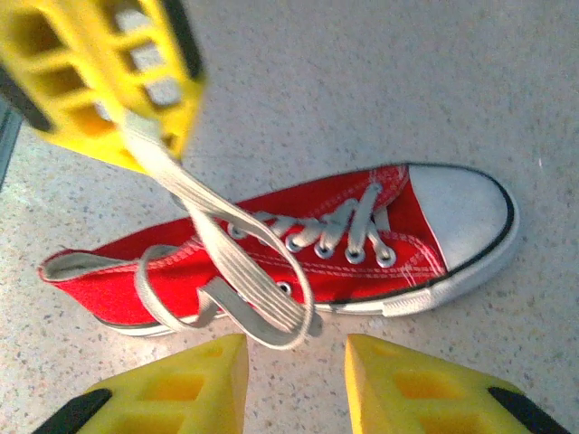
### If the image were cropped to keep only x < width / 2, would the red shoe be cut out?
1) yes
2) no
1

### Which side should I shove the red shoe from, right or left, so it slides out of the frame across the more distant side edge?
1) right
2) left
1

### Say the white toe cap at <465, 205> is blown leftward. Does it drift toward the middle or the edge of the image?
1) the edge
2) the middle
2

